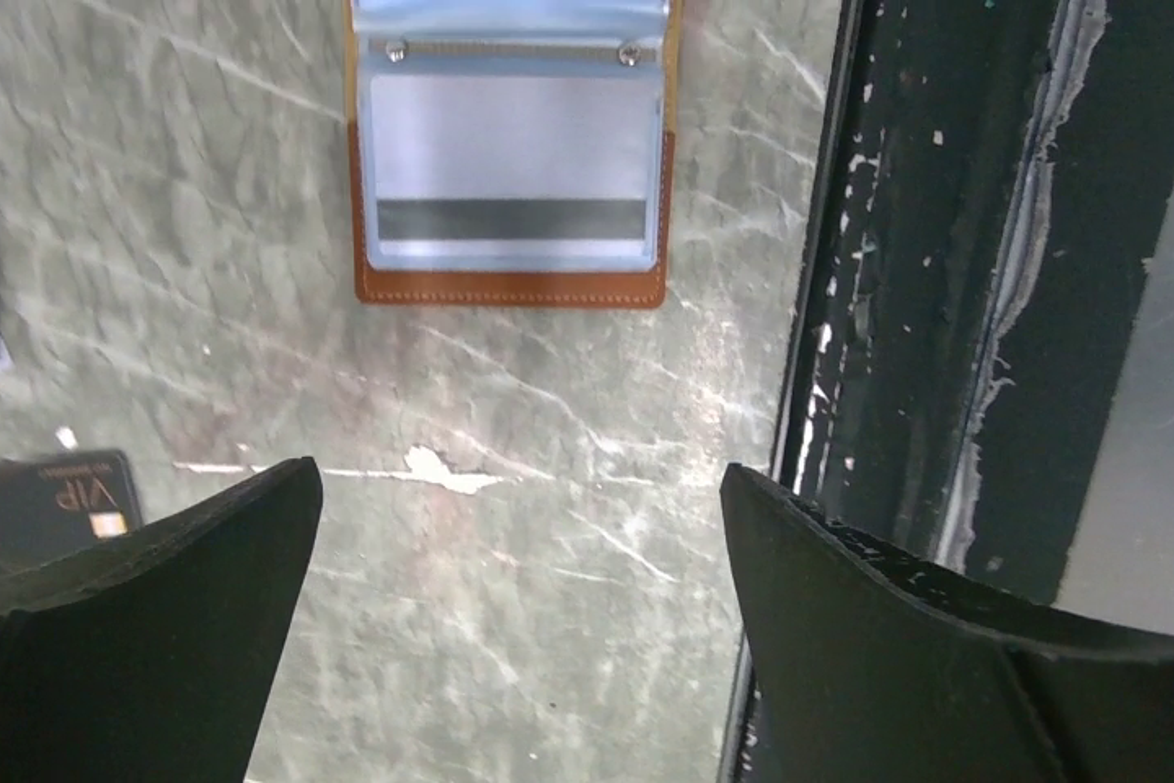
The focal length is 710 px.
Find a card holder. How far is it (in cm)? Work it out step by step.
Location: (507, 90)
Edge pixels: (349, 154), (672, 154)
Size in pixels = 672 − 349 = 323 px
Actual size ≈ 10.4 cm
Distance = focal length × actual size / size in pixels = 710 × 10.4 / 323 = 22.9 cm
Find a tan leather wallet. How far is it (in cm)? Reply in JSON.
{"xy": [499, 286], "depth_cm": 23.4}
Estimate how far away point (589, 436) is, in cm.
25.9
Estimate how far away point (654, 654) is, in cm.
28.5
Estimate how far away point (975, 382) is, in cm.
25.8
